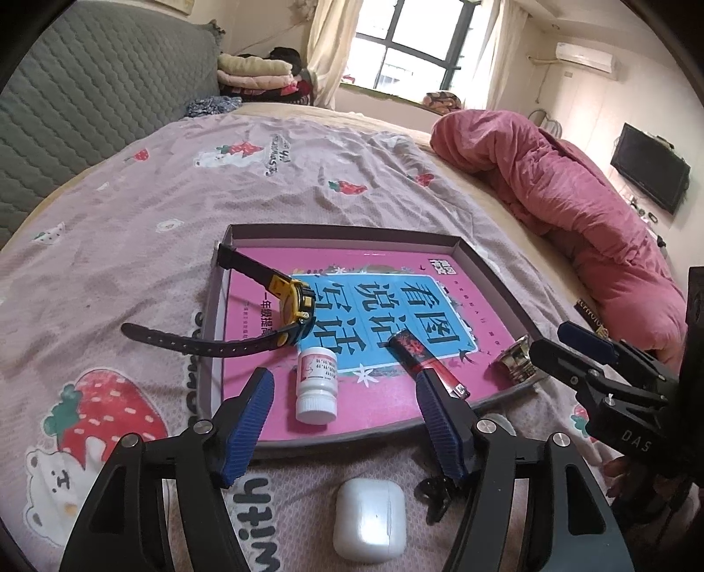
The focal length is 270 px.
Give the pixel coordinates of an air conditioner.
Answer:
(583, 56)

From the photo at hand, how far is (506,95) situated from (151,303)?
11.708 feet

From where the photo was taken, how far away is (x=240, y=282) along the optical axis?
9.46 inches

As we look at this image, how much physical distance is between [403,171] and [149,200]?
21.69 inches

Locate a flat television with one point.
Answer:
[650,174]

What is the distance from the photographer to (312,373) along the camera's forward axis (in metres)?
0.162

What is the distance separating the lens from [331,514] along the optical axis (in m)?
0.127

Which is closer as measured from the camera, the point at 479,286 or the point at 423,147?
the point at 479,286

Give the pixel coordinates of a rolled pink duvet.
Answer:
[572, 185]

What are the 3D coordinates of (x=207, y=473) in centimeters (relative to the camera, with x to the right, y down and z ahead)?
(-3.7, 4.5, 5.4)

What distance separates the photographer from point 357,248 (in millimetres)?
321

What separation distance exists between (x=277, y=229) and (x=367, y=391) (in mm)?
193

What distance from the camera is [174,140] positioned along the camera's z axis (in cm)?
47.8

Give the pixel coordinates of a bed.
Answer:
(185, 185)

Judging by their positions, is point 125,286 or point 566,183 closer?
point 125,286

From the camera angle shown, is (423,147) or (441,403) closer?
(441,403)

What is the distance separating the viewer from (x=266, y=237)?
282mm

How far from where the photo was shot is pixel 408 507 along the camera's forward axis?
0.138 m

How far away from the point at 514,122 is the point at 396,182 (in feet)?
1.750

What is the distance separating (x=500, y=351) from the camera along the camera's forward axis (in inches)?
9.54

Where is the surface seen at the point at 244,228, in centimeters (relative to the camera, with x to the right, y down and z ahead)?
(-11.0, -7.8, 26.9)
